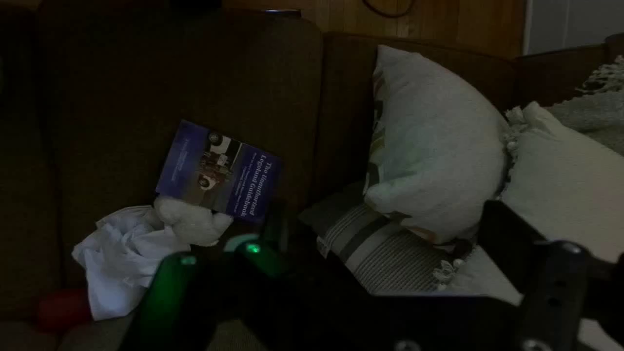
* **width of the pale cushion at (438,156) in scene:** 243mm
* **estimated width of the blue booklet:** 152mm
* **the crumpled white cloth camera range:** 687mm
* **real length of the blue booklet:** 232mm
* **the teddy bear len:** 133mm
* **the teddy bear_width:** 79mm
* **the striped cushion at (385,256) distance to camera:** 721mm
